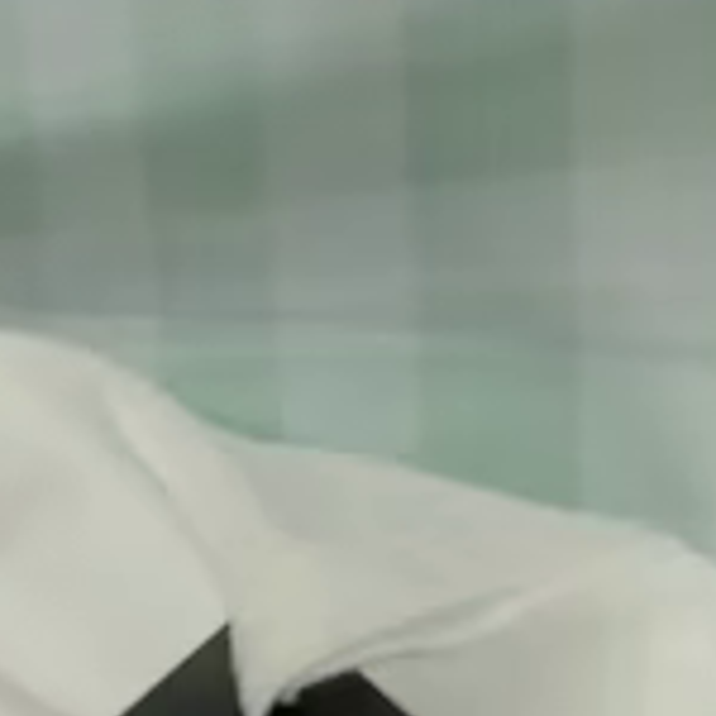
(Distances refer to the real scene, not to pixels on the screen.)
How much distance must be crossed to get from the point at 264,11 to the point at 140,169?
0.054 metres

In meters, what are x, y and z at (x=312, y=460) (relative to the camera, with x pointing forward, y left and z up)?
(0.282, 0.012, -0.027)

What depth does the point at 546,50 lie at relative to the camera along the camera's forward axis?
24.1 centimetres

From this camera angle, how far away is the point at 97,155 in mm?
299

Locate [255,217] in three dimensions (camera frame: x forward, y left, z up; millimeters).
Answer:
(279, 26, 36)

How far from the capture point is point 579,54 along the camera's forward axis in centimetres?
23.8

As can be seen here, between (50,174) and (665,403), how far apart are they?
178 millimetres

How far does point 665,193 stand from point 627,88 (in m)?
0.023

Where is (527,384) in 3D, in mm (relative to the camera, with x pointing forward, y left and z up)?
(255, -38, -6)

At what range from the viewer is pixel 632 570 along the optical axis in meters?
0.249

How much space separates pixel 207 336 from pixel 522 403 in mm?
88

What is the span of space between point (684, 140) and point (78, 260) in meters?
0.164

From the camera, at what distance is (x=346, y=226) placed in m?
0.268

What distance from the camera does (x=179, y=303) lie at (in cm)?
29.5

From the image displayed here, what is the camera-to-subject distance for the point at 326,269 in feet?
0.896

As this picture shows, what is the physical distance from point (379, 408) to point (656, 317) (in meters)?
0.069

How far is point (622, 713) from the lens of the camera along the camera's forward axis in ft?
0.815

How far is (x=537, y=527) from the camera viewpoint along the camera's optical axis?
25.8cm
